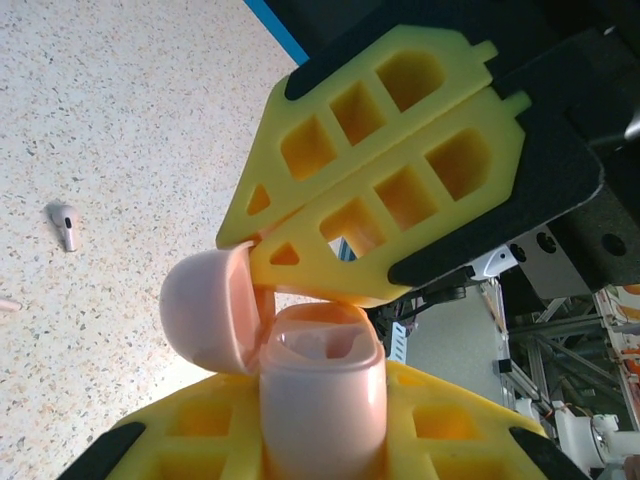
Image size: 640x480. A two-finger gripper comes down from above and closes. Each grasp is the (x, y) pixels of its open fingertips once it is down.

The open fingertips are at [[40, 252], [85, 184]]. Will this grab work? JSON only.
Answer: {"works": false, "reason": "slips"}

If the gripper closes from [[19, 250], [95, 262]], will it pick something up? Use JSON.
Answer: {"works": false, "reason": "slips"}

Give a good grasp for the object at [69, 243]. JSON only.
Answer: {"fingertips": [[28, 235], [102, 225]]}

